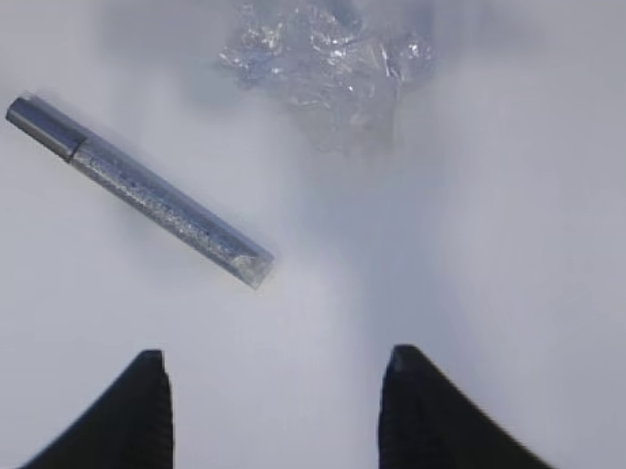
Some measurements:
The spot at (500, 222) is how far from the camera?
Approximately 30.1 centimeters
The spot at (423, 161) is how far from the camera?
Approximately 29.5 centimeters
The spot at (30, 121) is how far from the camera?
Approximately 27.7 centimeters
